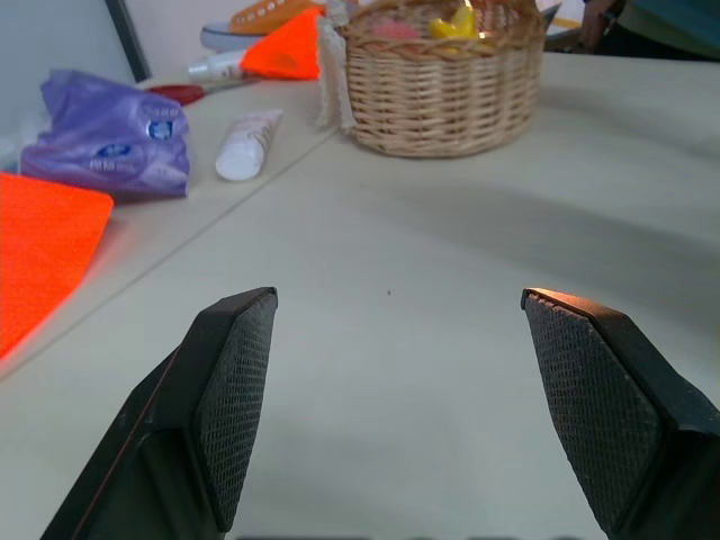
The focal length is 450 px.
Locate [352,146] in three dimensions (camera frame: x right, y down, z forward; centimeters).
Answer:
(-0.6, -12.2, 43.7)

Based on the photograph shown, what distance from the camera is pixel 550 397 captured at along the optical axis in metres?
0.092

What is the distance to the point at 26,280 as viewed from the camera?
11.37 inches

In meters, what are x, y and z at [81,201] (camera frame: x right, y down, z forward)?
(-0.204, -0.051, 0.326)

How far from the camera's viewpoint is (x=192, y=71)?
627mm

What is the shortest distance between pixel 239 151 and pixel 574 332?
14.65 inches

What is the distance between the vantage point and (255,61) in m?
0.619

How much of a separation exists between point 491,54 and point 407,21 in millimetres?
169

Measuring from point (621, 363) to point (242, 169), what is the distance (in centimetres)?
37.6

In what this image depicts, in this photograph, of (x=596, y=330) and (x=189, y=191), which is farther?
(x=189, y=191)

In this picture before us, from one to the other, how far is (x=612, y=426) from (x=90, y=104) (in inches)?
16.22

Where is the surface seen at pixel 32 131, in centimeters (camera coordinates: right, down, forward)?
(-24.5, -10.6, 33.1)

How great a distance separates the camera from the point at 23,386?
0.785ft

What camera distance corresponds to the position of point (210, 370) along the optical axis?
0.215ft

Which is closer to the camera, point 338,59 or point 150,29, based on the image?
point 338,59

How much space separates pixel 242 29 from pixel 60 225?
563 mm

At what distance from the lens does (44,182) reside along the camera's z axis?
327 mm

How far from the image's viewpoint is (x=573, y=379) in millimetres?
81

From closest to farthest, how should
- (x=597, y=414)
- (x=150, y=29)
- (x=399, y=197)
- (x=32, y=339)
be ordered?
(x=597, y=414) → (x=32, y=339) → (x=399, y=197) → (x=150, y=29)

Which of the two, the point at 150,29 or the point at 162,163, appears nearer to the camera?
the point at 162,163

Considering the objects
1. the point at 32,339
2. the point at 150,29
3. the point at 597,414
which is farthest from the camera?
the point at 150,29

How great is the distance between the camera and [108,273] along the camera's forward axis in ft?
1.013
